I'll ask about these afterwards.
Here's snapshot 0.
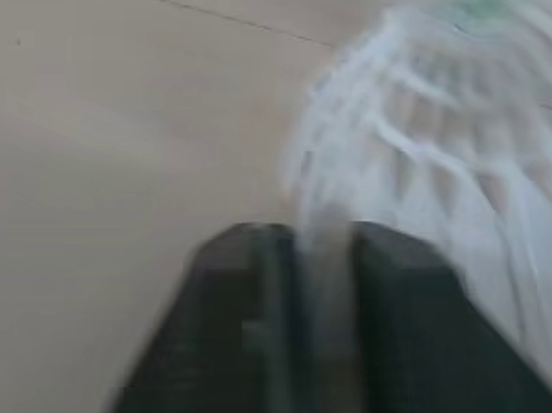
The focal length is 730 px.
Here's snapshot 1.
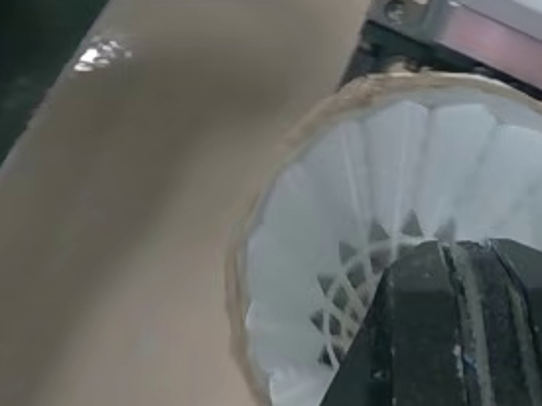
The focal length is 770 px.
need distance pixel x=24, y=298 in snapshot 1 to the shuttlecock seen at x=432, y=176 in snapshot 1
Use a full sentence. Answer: From pixel x=24, y=298 in snapshot 1 to the shuttlecock seen at x=432, y=176 in snapshot 1 it is 17.0 cm.
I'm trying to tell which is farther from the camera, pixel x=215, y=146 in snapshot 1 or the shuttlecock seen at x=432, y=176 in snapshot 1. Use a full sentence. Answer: Checking pixel x=215, y=146 in snapshot 1 against the shuttlecock seen at x=432, y=176 in snapshot 1, the farther from the camera turns out to be pixel x=215, y=146 in snapshot 1.
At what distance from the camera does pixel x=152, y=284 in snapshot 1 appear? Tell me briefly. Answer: The depth of pixel x=152, y=284 in snapshot 1 is 26.3 cm.
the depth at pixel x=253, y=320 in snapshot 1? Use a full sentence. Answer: Pixel x=253, y=320 in snapshot 1 lies at roughly 12.4 cm from the camera.
